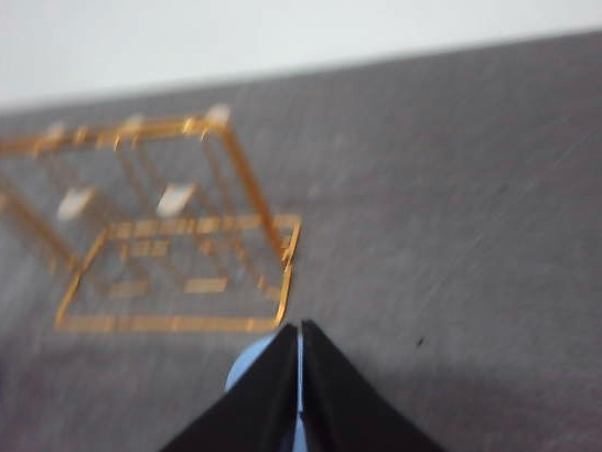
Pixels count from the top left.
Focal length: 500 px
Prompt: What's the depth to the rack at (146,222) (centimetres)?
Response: 55.8 cm

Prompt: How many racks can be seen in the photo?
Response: There is one rack.

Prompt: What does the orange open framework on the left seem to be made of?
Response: Metal wire or rods

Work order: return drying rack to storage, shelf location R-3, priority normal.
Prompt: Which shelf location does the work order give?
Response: R-3

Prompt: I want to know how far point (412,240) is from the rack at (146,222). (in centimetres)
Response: 29.6 cm

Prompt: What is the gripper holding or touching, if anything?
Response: The black gripper is in front of a light blue rounded object, but it isn't clear whether it is touching it.

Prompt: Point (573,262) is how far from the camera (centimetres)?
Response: 39.5 cm

